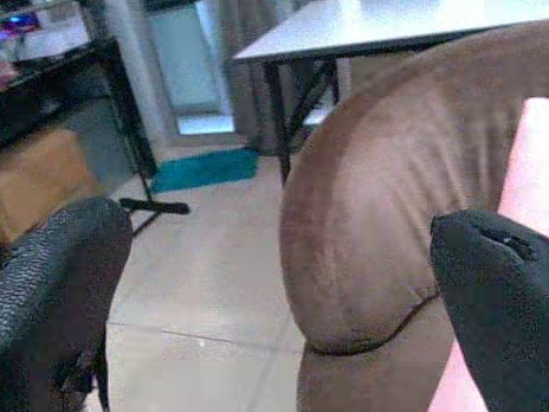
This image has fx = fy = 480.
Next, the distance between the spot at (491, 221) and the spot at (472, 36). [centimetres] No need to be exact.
82 centimetres
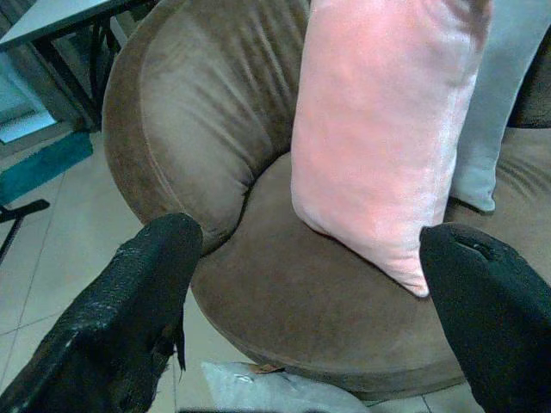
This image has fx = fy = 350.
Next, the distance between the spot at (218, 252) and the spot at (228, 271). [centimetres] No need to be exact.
5 centimetres
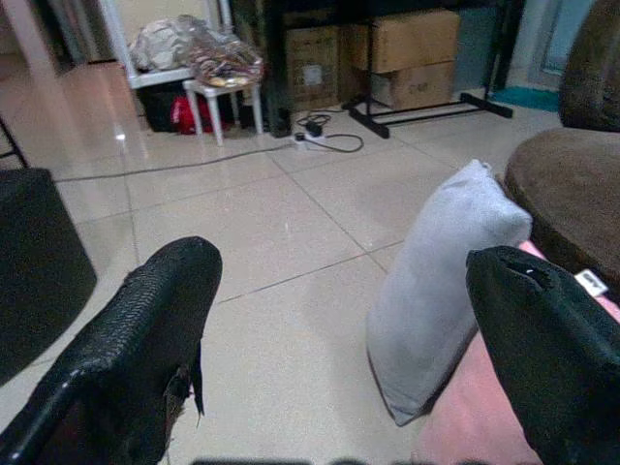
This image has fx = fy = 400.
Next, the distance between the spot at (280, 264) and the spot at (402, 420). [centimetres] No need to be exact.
49 centimetres
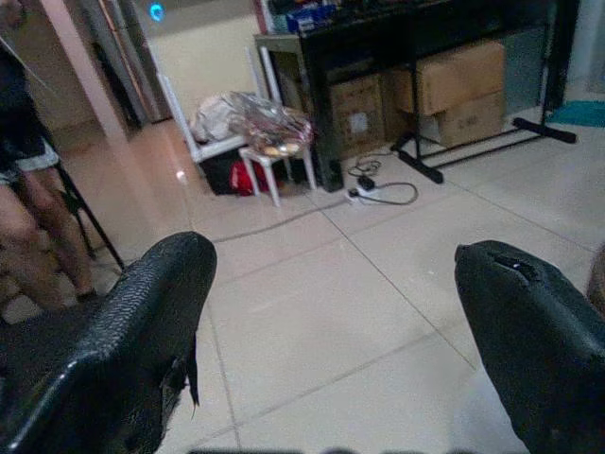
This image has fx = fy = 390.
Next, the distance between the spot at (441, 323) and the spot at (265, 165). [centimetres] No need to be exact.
95 centimetres
